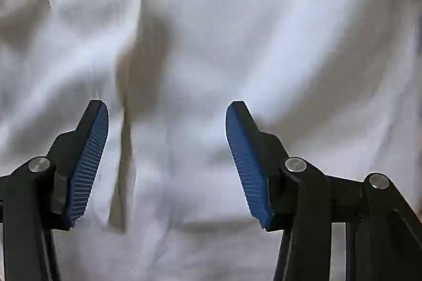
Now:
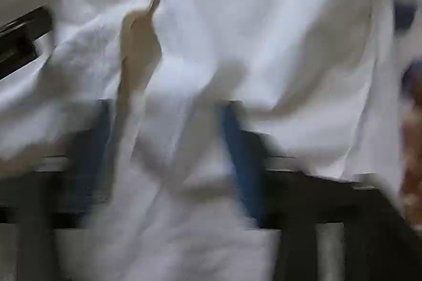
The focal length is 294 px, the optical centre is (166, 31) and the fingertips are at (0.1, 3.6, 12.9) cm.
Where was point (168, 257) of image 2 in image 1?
[185, 280]
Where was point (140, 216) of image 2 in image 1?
[155, 246]
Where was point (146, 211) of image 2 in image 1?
[160, 242]
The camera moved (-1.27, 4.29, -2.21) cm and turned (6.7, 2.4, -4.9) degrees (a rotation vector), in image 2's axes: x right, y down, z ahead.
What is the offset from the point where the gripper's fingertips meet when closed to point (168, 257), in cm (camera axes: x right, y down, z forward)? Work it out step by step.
Match in image 1: (185, 280)
Lens distortion: too large to triangulate
Estimated depth ~ 15.6 cm
Right of the camera ~ 0.1 cm
Down from the camera ~ 15.3 cm
Offset = (right, down, depth) - fingertips = (0.1, 15.3, 15.6) - (0.1, 3.6, 12.9) = (0.0, 11.7, 2.7) cm
Would closing now pinch that exact spot? no
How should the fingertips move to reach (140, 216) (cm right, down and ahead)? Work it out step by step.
Match in image 1: (155, 246)
Lens distortion: too large to triangulate
Estimated depth ~ 17.1 cm
Right of the camera ~ -1.8 cm
Down from the camera ~ 12.6 cm
Offset = (right, down, depth) - fingertips = (-1.8, 12.6, 17.1) - (0.1, 3.6, 12.9) = (-1.9, 9.0, 4.2) cm
Would closing now pinch that exact spot? no
